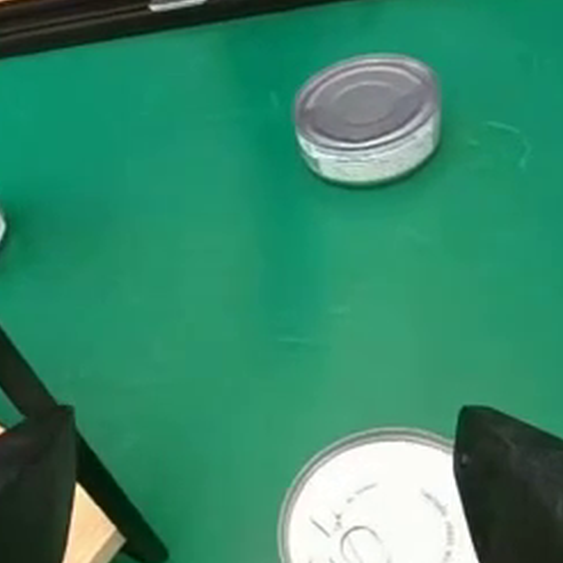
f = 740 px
Is the silver-topped tin near (365,110)'s width bigger than 0.1 metres?
no
